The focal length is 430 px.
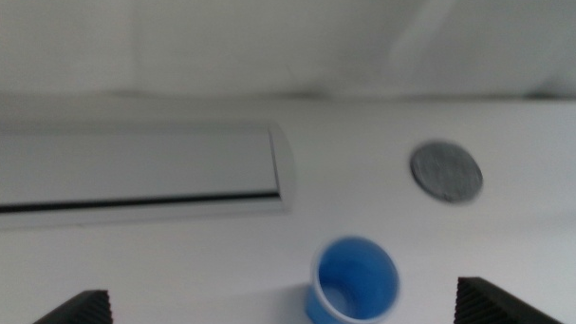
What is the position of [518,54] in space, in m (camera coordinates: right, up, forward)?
(0.299, 0.139, 0.557)

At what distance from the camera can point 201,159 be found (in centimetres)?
46.6

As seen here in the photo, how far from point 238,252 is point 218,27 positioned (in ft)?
0.725

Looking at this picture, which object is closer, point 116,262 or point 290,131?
point 116,262

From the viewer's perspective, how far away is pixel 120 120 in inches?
18.69

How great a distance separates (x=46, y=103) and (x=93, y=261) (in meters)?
0.193

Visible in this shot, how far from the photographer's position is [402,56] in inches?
20.92

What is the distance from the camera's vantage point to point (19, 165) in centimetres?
42.2

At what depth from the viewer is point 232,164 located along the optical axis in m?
0.469

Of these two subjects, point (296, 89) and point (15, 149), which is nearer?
point (15, 149)

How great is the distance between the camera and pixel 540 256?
1.547 feet

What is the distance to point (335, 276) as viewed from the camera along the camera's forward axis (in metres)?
0.400

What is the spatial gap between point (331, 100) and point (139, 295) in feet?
1.081

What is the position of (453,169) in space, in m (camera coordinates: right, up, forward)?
(0.201, -0.009, 0.524)

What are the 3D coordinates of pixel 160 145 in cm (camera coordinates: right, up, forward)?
(-13.7, 1.7, 46.5)

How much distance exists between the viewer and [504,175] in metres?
0.524

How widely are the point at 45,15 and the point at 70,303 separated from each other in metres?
0.353

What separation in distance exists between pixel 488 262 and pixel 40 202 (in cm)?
45.4

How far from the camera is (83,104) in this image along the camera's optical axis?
47.5cm

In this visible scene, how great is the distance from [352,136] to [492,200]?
179 mm
